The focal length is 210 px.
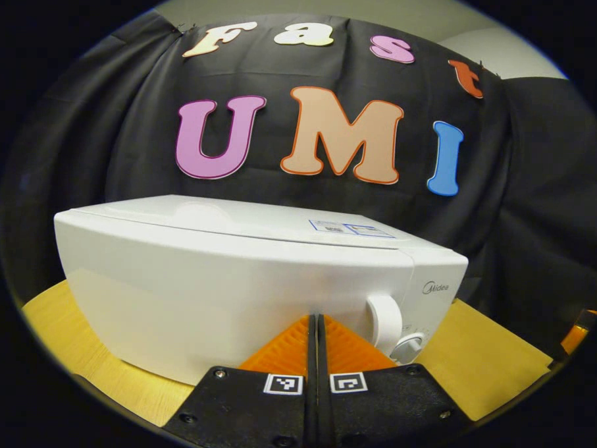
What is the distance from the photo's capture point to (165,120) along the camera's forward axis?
1.767 feet

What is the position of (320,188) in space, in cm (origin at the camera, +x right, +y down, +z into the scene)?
(6.0, -11.0, 55.4)

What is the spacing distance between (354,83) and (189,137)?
0.550m

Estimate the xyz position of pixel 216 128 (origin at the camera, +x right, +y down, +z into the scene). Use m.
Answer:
(-0.251, -0.323, 0.539)

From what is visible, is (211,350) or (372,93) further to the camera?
(372,93)

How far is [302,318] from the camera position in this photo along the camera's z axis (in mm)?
126

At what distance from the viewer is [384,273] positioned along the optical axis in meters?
0.129

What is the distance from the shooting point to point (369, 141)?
52.5cm

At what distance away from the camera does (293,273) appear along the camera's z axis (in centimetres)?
12.3

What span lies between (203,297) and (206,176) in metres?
0.530

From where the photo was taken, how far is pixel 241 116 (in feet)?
1.716

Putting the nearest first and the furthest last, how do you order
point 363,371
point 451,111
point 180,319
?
point 363,371, point 180,319, point 451,111

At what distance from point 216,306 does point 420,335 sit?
18.1cm

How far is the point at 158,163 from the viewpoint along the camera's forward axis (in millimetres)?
567

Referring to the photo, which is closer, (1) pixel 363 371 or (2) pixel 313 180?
(1) pixel 363 371

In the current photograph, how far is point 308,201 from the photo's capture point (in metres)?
0.562

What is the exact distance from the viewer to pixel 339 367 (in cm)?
7.7

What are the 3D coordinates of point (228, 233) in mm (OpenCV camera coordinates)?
(-49, 8, 141)

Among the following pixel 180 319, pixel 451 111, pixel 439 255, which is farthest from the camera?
pixel 451 111

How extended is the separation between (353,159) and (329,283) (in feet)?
1.624

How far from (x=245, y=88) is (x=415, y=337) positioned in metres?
0.753

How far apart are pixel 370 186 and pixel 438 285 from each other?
46.3 cm
